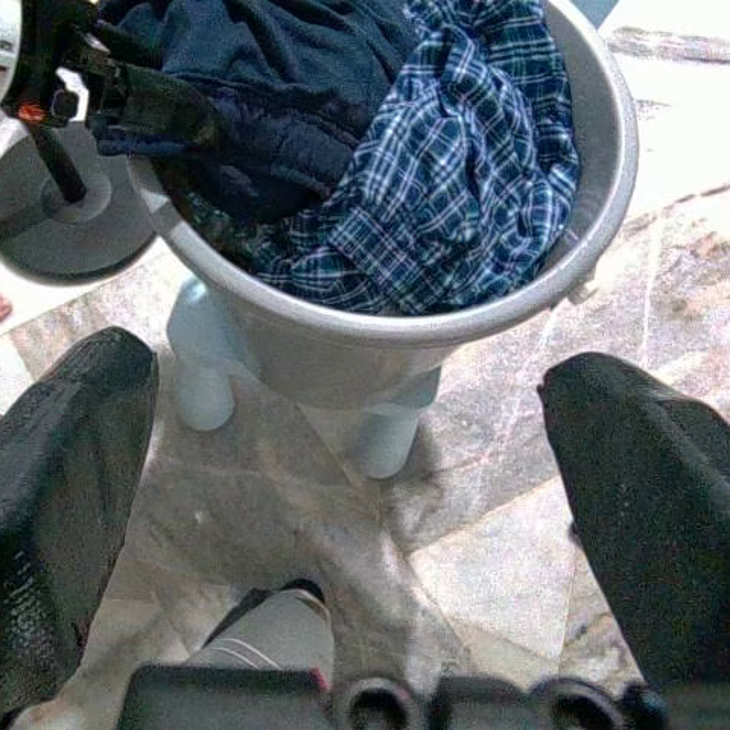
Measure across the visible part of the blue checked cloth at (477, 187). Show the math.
True size ~ 14.8 cm
Endpoints: (373, 122), (556, 237)
Size in pixels = sqrt((556 - 373)**2 + (237 - 122)**2) = 216 px
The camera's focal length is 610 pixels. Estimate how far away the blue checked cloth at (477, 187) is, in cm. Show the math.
Distance from the camera = focal length * true size / size in pixels = 610 * 14.8 / 216 = 41.8 cm
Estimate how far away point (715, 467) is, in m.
0.07
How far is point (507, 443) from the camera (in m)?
0.91
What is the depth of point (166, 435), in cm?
91.2
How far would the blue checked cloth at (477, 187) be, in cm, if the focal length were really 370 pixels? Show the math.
Distance from the camera = focal length * true size / size in pixels = 370 * 14.8 / 216 = 25.4 cm
